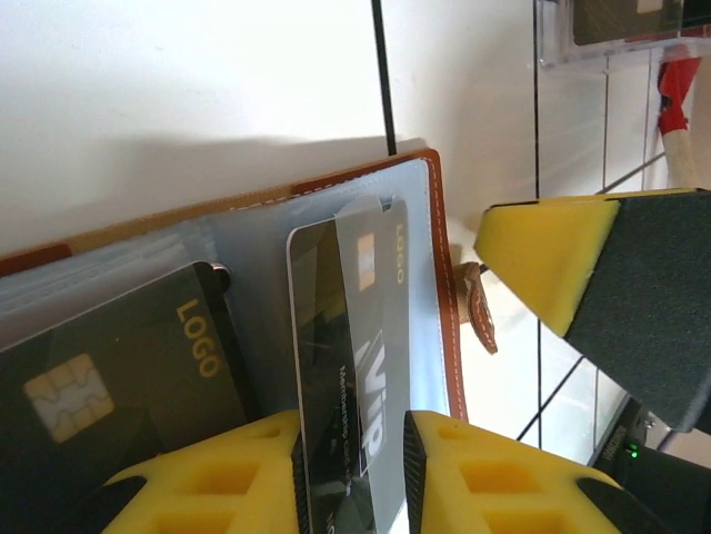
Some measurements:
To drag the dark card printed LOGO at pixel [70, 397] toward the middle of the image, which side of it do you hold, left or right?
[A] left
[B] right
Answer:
[B] right
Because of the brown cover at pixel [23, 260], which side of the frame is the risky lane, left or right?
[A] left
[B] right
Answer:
[A] left
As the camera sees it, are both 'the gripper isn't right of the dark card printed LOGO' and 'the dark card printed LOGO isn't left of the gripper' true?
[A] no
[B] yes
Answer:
[A] no
